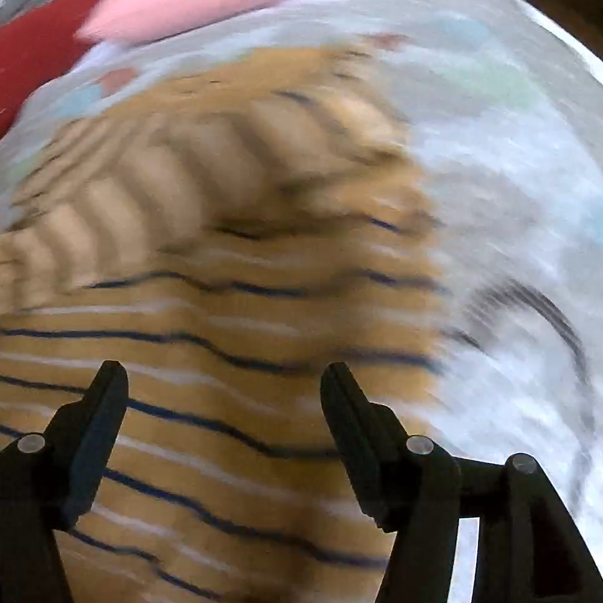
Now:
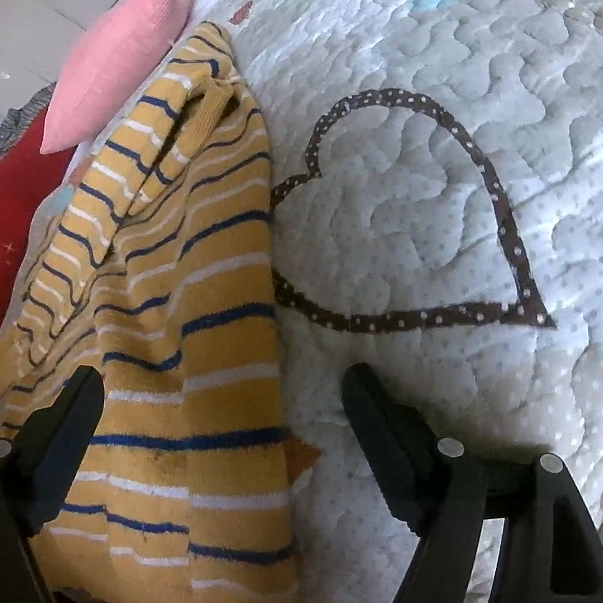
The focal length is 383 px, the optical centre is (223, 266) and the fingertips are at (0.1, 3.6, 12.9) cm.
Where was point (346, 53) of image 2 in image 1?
[532, 226]
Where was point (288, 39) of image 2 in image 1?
[466, 138]
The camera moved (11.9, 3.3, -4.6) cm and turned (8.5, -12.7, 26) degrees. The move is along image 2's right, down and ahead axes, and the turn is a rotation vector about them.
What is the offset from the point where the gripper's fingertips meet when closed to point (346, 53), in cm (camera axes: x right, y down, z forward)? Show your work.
In image 1: (532, 226)
Lens distortion: too large to triangulate
Estimated depth ≈ 18.0 cm
Right of the camera ≈ 6.8 cm
Down from the camera ≈ -11.8 cm
From the fingertips = (right, down, depth) − fingertips = (6.8, -11.8, 18.0) − (0.1, 3.6, 12.9) = (6.7, -15.4, 5.1) cm
Would the fingertips close on that exact spot? no
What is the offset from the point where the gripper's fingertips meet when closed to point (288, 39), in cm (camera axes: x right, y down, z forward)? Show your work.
In image 1: (466, 138)
Lens distortion: too large to triangulate
Estimated depth ≈ 24.9 cm
Right of the camera ≈ 4.9 cm
Down from the camera ≈ -17.1 cm
From the fingertips = (right, down, depth) − fingertips = (4.9, -17.1, 24.9) − (0.1, 3.6, 12.9) = (4.8, -20.7, 12.0) cm
Would the fingertips close on that exact spot? no
